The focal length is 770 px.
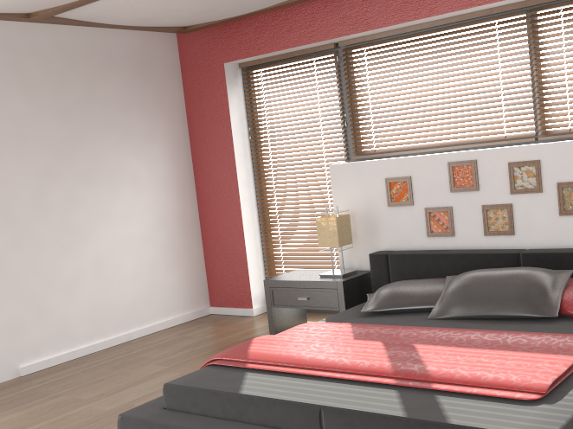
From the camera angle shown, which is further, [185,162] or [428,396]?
[185,162]

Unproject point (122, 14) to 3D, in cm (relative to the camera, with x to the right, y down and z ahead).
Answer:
(-108, -131, 507)

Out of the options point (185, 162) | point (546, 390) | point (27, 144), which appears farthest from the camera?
point (185, 162)

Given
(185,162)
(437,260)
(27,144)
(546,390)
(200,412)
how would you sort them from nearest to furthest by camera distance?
(546,390) → (200,412) → (437,260) → (27,144) → (185,162)

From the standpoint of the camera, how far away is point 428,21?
5269 mm

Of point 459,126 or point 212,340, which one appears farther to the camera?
point 212,340

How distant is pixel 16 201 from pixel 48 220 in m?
0.28

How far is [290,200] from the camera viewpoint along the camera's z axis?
625 cm

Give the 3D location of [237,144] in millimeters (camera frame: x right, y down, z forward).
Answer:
(-404, -582, 6359)

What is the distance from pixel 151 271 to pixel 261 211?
1053 mm

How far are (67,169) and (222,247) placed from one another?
1530 mm

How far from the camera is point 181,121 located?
258 inches

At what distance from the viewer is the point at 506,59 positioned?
5020 mm

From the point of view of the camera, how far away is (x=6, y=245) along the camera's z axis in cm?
523

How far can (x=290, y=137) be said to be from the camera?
619 cm

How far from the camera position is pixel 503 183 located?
4835 millimetres

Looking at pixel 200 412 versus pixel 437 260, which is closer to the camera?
pixel 200 412

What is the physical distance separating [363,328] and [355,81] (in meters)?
2.30

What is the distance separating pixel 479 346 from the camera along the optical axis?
351cm

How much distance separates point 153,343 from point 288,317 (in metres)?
1.05

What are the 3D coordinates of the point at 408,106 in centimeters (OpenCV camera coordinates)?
(87, -77, 550)

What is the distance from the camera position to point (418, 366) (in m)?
3.22

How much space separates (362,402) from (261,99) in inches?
147
